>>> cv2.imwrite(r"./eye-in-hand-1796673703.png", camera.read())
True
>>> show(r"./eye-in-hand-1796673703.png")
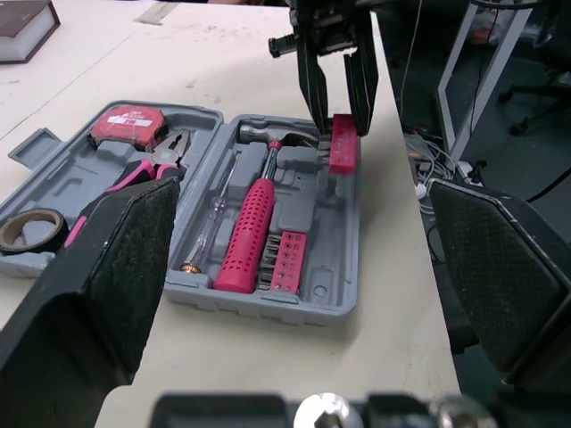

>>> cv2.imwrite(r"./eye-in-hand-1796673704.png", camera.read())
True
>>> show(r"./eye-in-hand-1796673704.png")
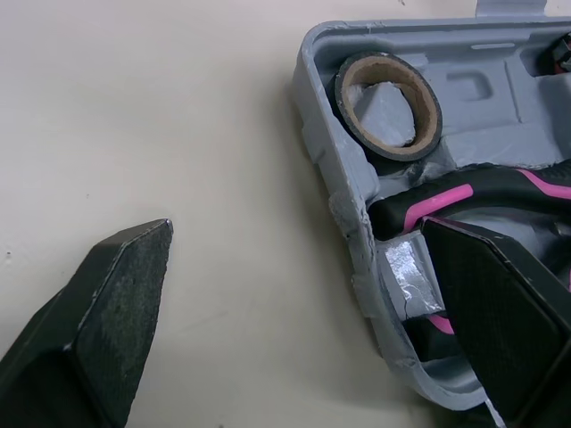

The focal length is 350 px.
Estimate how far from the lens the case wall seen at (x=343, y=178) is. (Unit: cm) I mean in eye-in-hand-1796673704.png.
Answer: roughly 10.1 cm
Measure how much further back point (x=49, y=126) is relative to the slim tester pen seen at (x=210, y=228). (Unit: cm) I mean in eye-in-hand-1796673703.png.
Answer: roughly 11.9 cm
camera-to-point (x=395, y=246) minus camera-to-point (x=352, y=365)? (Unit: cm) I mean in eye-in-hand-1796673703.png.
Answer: roughly 6.6 cm
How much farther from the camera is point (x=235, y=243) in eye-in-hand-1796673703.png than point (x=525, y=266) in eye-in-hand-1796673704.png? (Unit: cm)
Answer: 16.5 cm
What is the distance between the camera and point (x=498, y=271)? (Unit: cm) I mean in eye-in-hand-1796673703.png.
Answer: roughly 7.0 cm
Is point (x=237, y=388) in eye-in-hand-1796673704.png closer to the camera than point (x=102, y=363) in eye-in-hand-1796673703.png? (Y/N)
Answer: N
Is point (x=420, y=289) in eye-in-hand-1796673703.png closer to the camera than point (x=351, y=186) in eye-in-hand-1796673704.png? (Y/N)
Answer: N
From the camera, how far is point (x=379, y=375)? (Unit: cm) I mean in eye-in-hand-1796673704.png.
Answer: roughly 10.8 cm
